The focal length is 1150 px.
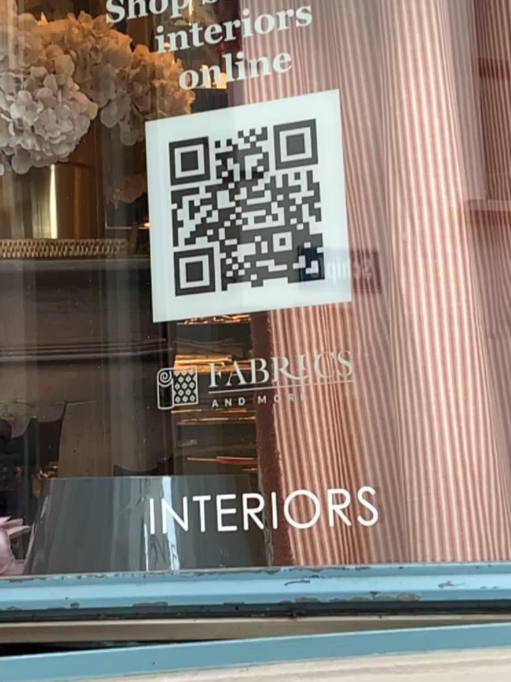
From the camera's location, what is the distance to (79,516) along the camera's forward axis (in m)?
1.20

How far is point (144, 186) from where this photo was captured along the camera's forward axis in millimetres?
1192

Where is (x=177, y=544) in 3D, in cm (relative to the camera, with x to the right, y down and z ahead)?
(-8, 21, 118)

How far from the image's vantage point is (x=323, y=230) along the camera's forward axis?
3.60ft

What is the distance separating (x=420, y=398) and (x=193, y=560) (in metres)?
0.29

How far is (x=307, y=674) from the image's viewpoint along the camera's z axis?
30.4 inches

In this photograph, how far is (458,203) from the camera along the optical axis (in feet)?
3.81

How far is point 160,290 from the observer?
1.16 metres

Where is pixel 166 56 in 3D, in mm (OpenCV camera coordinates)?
(-94, -299, 1215)

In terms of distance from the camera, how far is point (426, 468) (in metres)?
1.16

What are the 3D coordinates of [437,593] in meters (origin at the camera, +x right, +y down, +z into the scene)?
(0.15, 0.21, 0.98)

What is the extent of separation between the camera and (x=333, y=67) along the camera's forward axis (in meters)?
1.27

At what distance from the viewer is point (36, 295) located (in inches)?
59.2
